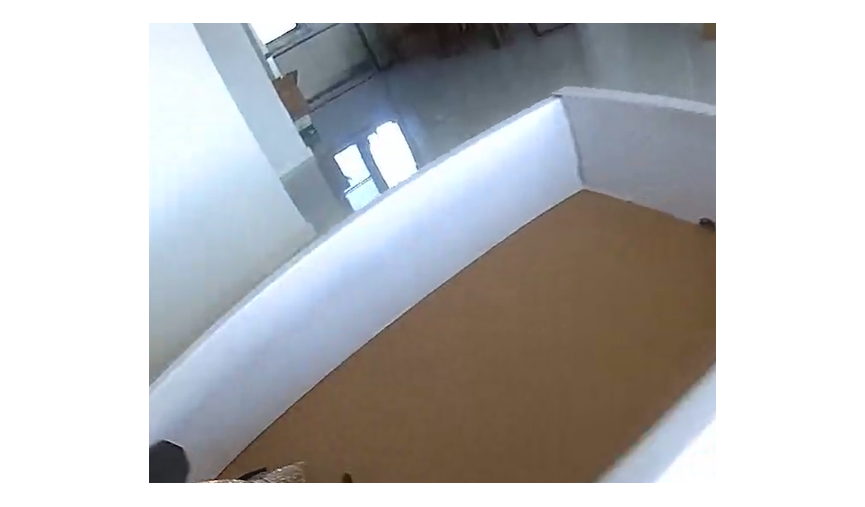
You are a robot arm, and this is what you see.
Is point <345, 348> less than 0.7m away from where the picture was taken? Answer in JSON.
{"value": true}
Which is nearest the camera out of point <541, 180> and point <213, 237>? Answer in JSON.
{"value": "point <541, 180>"}
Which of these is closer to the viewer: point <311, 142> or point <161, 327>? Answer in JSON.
{"value": "point <161, 327>"}
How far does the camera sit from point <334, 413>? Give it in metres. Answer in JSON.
{"value_m": 0.37}
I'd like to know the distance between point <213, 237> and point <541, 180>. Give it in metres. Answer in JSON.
{"value_m": 2.14}
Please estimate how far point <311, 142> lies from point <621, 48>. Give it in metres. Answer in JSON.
{"value_m": 2.28}
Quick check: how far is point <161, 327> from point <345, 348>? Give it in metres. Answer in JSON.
{"value_m": 2.19}
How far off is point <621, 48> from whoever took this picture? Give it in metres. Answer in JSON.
{"value_m": 2.89}
